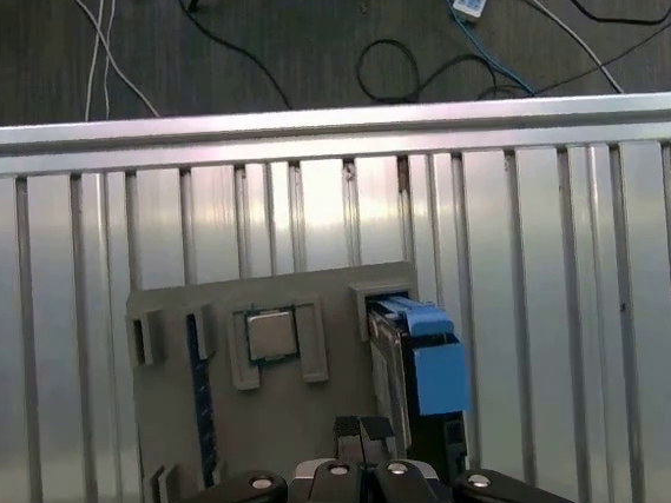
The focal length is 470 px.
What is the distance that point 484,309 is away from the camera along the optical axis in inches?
13.58

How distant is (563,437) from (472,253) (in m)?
0.151

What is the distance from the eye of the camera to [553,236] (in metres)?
0.349

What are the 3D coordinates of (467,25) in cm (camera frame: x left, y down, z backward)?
(-34.2, -58.6, -121.7)

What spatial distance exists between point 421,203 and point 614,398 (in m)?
0.205

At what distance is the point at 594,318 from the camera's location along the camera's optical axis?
13.69 inches

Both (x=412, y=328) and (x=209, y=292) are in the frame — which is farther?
(x=209, y=292)

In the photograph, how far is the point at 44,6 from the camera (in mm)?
1192

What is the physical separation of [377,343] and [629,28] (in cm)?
139.3

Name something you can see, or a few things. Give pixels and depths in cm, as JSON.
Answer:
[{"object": "tray", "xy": [310, 412], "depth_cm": 32.7}, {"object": "disk", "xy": [409, 361], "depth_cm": 18.5}, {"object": "processor chip", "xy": [270, 335], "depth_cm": 32.0}]

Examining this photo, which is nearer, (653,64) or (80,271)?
(80,271)

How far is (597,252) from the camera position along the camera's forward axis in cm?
35.1

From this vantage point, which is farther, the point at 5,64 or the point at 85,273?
the point at 5,64

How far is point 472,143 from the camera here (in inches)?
13.73

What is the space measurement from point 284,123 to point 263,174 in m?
0.041

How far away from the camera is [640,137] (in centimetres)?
35.1

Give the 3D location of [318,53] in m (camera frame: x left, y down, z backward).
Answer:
(0.042, -0.507, -1.202)

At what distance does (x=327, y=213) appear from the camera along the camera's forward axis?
0.344 meters
